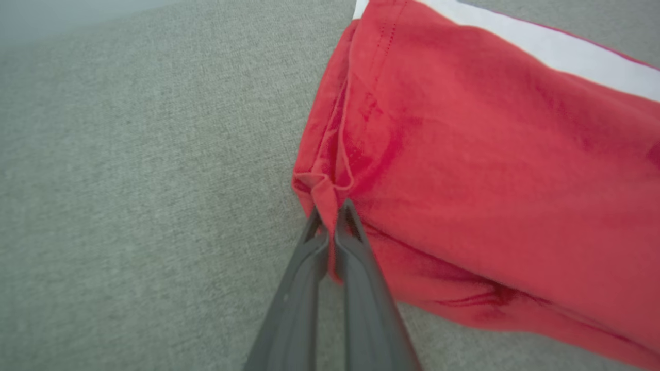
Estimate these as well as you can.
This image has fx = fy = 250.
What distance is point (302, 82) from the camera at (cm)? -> approx. 12.6 centimetres
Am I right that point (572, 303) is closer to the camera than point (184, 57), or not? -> yes
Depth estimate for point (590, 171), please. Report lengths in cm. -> approx. 10.7 centimetres
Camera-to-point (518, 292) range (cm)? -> approx. 8.9 centimetres
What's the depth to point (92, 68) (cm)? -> approx. 13.7 centimetres
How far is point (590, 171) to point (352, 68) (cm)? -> approx. 11.8 centimetres
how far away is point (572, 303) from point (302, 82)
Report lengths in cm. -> approx. 14.2 centimetres
